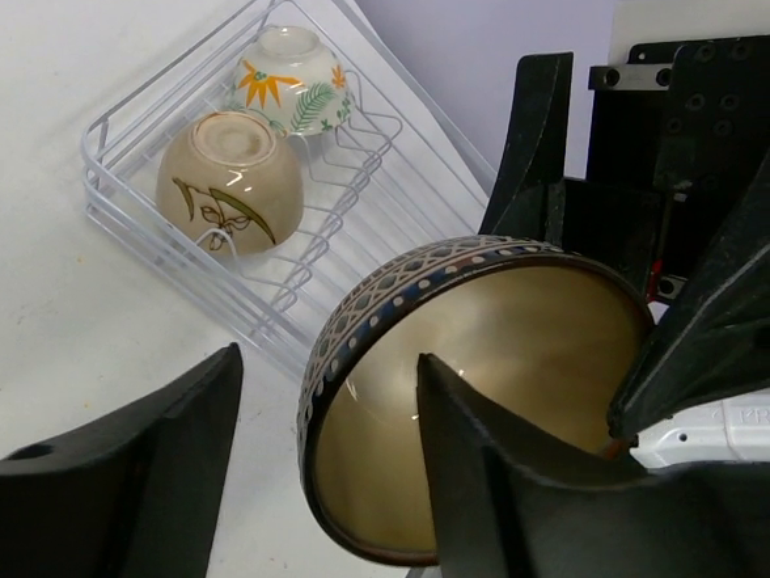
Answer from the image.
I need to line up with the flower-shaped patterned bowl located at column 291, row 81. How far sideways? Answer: 47 millimeters to the left.
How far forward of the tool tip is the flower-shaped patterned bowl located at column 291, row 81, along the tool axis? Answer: 335 millimeters.
